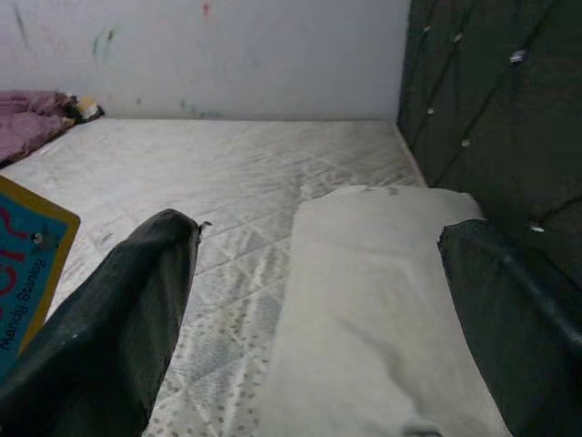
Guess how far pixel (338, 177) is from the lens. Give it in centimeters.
101.7 centimeters
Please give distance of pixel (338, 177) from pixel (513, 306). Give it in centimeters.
95.8 centimeters
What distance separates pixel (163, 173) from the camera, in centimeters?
106.1 centimeters
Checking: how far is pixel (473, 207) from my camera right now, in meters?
0.613 meters
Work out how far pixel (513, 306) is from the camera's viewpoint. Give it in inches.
2.8 inches
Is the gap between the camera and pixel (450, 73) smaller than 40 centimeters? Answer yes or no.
no
